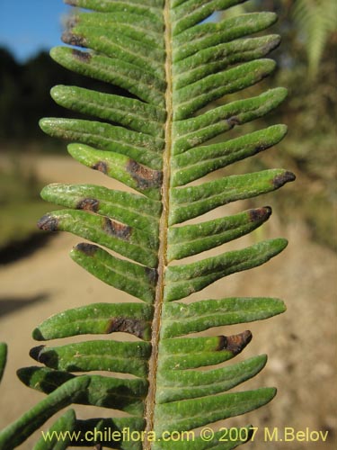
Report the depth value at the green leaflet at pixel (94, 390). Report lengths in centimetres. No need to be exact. Around 15 cm.
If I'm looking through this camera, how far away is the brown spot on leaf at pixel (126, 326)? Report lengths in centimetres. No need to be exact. Around 16 cm.
